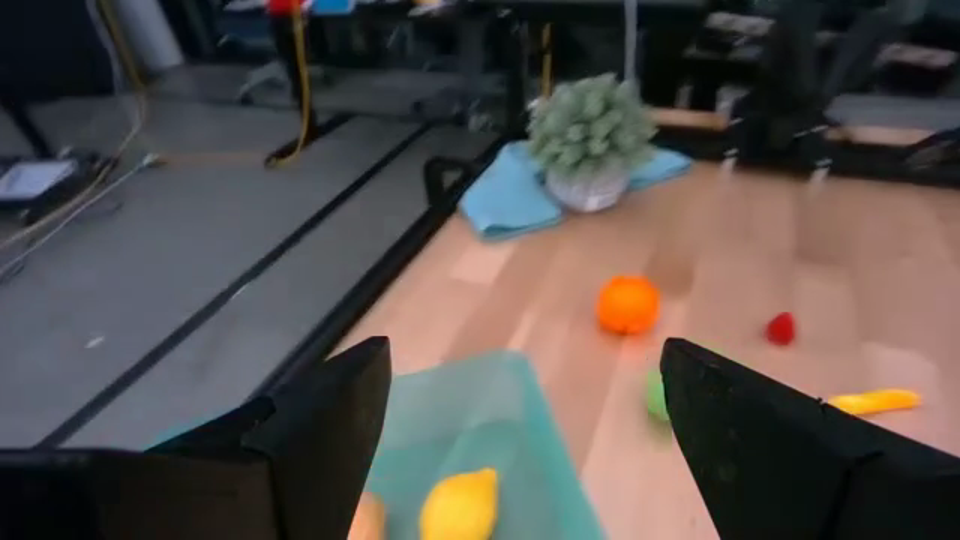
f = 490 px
Vertical offset of the teal tupperware tray at [468, 410] w.r.t. gripper axis, end-effector frame. -> down by 165 mm
500 mm forward along the gripper axis — would that still leave it short of the teal tupperware tray at [468, 410]? (yes/no) -> no
How far must the end effector move forward until its tips are level with the yellow toy lemon at [458, 515]? -> about 112 mm
Based on the wrist camera, what up or down move of the end effector aligns it with the yellow toy lemon at [458, 515]? -> down by 164 mm
Is the yellow toy lemon at [458, 515] found on the right side of the jaws from the camera's view? (yes/no) -> no
In which direction and by how much should the end effector translate sideways to align with the teal tupperware tray at [468, 410]? -> left by 23 mm
